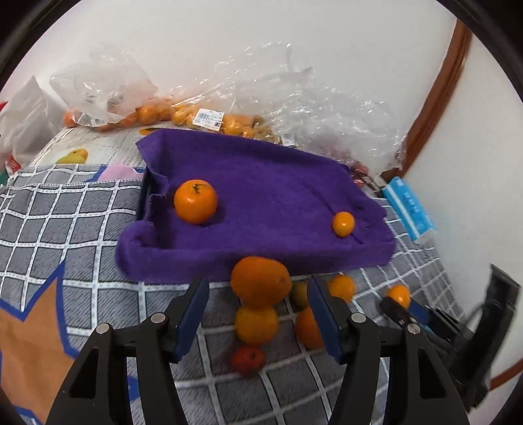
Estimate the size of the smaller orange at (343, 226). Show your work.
Physical span ≈ 3.4 cm
Edges: (343, 211), (343, 237)
Apparent span = 237 - 211 = 26 px
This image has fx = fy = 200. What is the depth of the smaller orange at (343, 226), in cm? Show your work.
Distance from the camera = focal length · physical span / apparent span = 200 · 3.4 / 26 = 26.2 cm
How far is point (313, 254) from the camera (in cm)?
17.8
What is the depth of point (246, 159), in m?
0.30
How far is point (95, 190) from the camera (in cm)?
17.1
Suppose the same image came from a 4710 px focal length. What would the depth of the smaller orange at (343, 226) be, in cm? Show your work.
Distance from the camera = focal length · physical span / apparent span = 4710 · 3.4 / 26 = 615.9 cm
